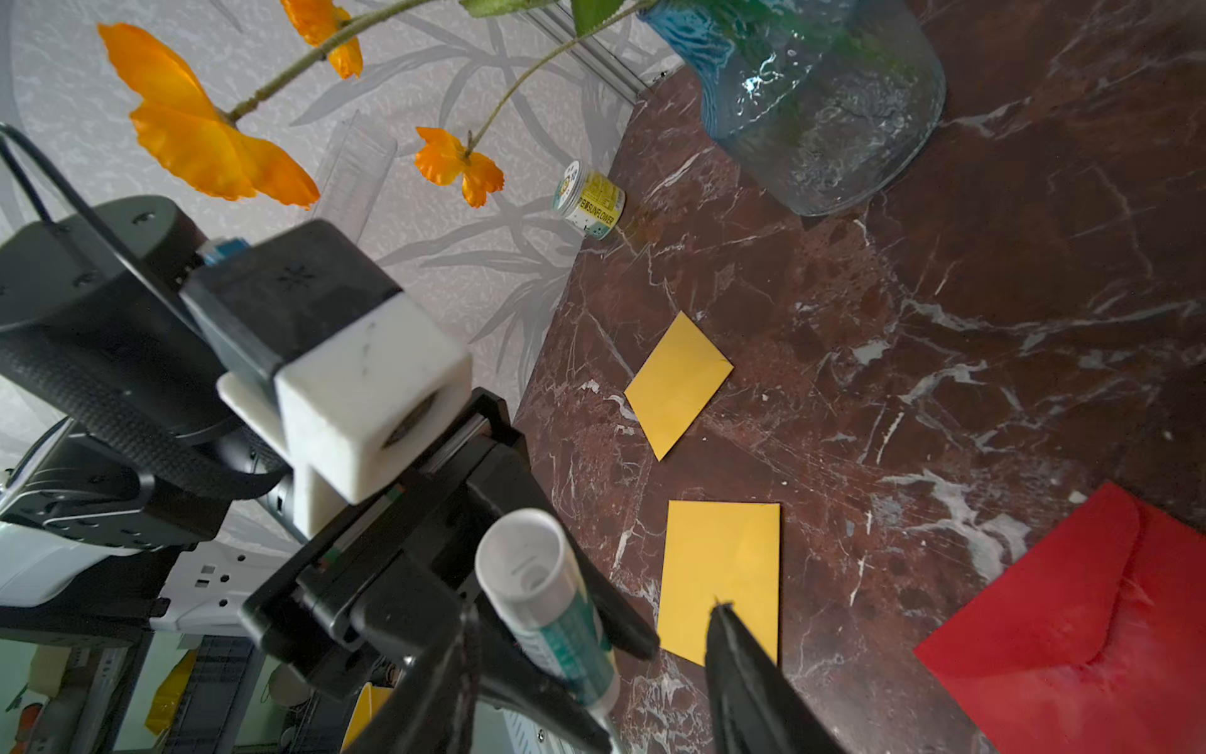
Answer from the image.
the yellow envelope @ x=684, y=370 grasp width (cm)	10.8
the glue stick aperture needed (cm)	2.1
distance camera to the yellow envelope @ x=684, y=370 (cm)	42.2
camera-to-red envelope @ x=1070, y=658 distance (cm)	17.3
the glue stick length (cm)	6.0
the glue stick camera depth (cm)	10.7
